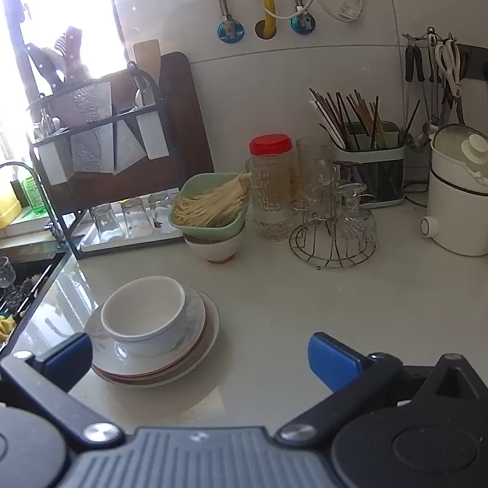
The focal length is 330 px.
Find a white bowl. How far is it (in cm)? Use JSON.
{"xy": [217, 251], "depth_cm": 57.9}
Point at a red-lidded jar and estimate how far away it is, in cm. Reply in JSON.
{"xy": [272, 166], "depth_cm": 62.9}
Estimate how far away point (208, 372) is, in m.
0.425
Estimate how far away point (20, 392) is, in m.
0.068
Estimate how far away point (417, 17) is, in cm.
49.4
